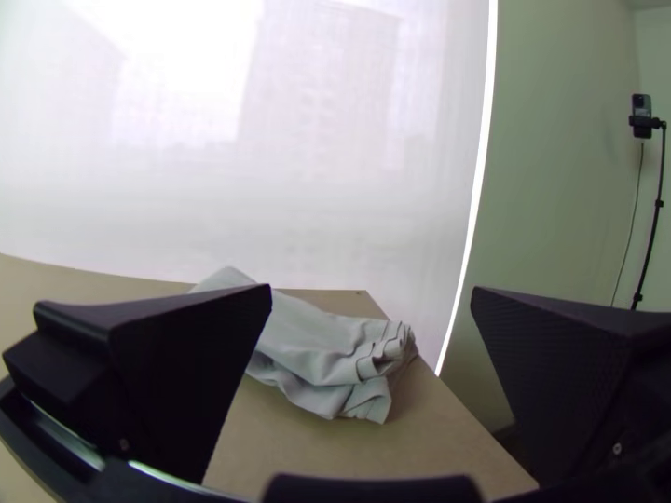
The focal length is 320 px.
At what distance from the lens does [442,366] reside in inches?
32.37

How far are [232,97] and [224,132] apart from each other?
0.221 ft

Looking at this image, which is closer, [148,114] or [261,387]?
[261,387]

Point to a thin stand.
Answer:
(659, 200)

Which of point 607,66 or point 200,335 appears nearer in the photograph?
point 200,335

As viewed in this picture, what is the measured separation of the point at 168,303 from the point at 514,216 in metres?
0.84

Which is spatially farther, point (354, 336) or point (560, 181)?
point (560, 181)

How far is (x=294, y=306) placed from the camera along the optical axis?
41.4 centimetres

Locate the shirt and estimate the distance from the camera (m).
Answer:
(327, 353), 0.337 m

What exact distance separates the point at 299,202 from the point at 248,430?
16.89 inches

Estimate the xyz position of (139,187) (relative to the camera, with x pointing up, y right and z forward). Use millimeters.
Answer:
(107, -375, 516)

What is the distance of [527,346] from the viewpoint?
68mm

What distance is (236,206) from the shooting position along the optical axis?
1.877 feet

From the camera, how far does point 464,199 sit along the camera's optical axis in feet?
2.26

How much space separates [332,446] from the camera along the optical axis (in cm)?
25.3

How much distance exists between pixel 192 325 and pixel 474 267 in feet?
2.52

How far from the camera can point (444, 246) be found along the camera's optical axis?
708 mm

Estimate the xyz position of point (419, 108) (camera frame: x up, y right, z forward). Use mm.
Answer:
(298, 173, 604)

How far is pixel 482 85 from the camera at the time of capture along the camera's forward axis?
621 millimetres
